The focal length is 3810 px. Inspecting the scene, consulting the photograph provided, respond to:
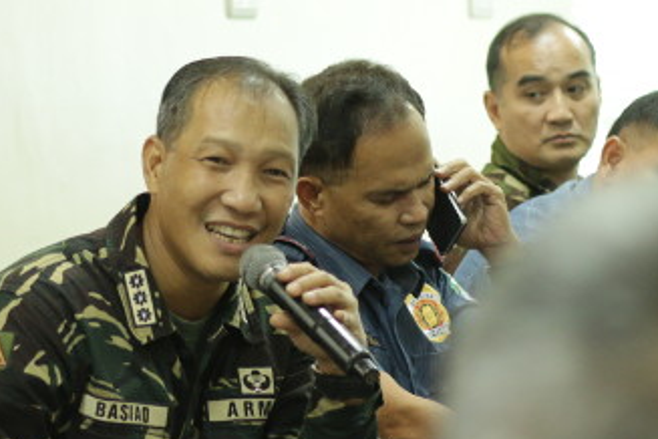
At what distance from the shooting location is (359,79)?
695 cm

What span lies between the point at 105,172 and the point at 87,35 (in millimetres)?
424

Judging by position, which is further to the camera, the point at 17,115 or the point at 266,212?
the point at 17,115

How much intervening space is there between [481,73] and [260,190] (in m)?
7.52

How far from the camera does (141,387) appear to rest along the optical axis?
17.6 ft

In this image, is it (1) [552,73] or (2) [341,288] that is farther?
(1) [552,73]

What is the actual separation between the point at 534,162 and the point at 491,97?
0.37 meters

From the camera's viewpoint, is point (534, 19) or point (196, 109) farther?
point (534, 19)

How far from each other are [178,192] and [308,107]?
2.04 ft

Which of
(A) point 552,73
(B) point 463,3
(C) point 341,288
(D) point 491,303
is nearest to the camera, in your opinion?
(D) point 491,303

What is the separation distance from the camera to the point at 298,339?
5.31m

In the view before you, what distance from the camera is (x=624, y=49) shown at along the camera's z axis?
1457 centimetres

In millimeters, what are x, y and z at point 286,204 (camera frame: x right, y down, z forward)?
(-65, -23, 5865)

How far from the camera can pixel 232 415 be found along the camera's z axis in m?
5.63

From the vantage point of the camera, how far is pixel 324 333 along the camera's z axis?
5146 mm

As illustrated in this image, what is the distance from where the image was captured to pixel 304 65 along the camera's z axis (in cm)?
1197

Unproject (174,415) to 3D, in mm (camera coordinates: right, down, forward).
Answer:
(-222, 281, 5450)

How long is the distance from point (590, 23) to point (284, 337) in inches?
341

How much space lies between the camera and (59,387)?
17.1 feet

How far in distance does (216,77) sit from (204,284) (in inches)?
14.8

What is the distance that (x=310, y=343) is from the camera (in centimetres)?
530

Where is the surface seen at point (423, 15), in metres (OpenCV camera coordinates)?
(0.32, -0.69, 12.83)

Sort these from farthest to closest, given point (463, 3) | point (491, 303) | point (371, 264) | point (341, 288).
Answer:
point (463, 3) → point (371, 264) → point (341, 288) → point (491, 303)
